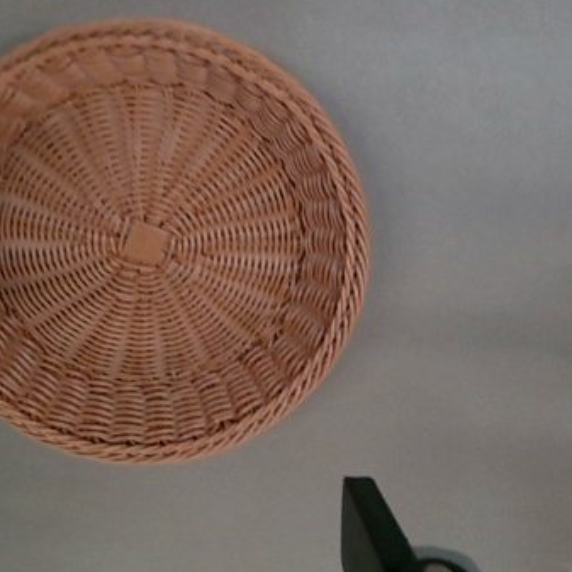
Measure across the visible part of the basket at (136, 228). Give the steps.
Actual size ≈ 28.7 cm
Opposite edges: (136, 21), (136, 460)
Apparent size = 460 − 21 = 439 px
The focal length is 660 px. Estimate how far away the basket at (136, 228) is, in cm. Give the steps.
Distance = focal length × actual size / apparent size = 660 × 28.7 / 439 = 43.1 cm
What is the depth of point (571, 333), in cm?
51.5
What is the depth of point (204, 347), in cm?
47.7
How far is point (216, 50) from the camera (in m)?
0.389
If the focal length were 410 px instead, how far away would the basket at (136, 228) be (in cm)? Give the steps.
Distance = focal length × actual size / apparent size = 410 × 28.7 / 439 = 26.8 cm
